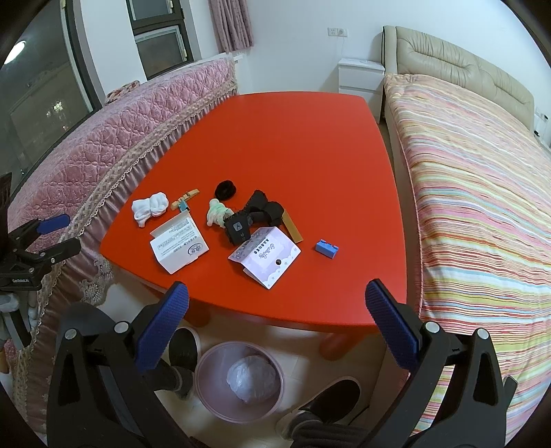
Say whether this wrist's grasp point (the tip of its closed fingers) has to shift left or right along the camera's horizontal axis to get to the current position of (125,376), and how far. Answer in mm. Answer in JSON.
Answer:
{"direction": "left", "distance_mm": 46}

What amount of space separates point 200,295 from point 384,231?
25.8 centimetres

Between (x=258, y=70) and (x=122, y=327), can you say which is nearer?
(x=122, y=327)

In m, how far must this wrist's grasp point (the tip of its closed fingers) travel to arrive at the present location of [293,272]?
0.124

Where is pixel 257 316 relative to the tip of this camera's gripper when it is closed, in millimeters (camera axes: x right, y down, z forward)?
(-21, 68, 94)

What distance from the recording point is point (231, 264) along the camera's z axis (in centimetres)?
26.5

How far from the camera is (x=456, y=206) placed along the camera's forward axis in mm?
338

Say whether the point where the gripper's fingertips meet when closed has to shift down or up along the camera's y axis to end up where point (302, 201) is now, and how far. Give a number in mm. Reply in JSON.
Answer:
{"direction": "up", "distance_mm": 70}

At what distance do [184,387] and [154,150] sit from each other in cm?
67.5

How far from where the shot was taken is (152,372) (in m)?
0.316

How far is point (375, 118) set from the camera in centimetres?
141.1

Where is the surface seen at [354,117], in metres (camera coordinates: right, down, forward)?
(0.215, -0.287, 0.495)

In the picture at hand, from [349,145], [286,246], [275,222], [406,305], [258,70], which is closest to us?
[406,305]

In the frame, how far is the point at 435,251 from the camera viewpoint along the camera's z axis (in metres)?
0.312

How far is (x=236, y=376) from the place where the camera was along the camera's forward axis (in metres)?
0.522

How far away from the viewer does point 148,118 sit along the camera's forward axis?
0.438m

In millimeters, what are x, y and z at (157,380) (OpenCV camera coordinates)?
(-264, 354, 325)

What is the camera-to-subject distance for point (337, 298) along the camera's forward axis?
221mm

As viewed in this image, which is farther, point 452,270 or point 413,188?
point 413,188

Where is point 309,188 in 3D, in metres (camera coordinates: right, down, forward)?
(0.055, -0.056, 0.336)

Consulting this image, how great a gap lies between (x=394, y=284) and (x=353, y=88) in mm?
1601

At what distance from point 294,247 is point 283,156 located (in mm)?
212

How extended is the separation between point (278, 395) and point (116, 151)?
2.236 ft

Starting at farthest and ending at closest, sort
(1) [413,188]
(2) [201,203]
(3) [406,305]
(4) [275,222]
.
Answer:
(1) [413,188], (2) [201,203], (4) [275,222], (3) [406,305]

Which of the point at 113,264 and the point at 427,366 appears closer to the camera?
the point at 427,366

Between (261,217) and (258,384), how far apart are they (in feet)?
1.767

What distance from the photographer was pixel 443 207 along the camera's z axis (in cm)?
34.9
